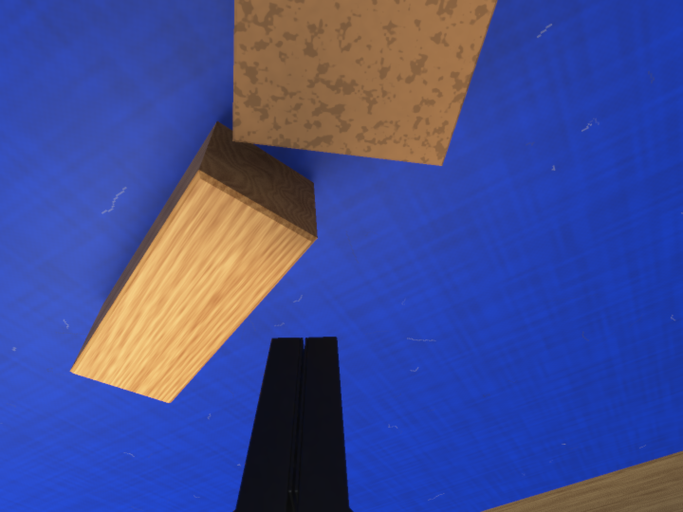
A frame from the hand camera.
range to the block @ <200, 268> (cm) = 14.6
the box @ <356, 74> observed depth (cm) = 12.2
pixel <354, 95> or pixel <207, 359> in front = pixel <354, 95>
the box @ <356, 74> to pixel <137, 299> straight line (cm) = 10.5
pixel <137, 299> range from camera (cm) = 15.2
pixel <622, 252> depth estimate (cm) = 21.4
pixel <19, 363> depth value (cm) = 22.7
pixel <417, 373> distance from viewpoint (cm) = 26.1
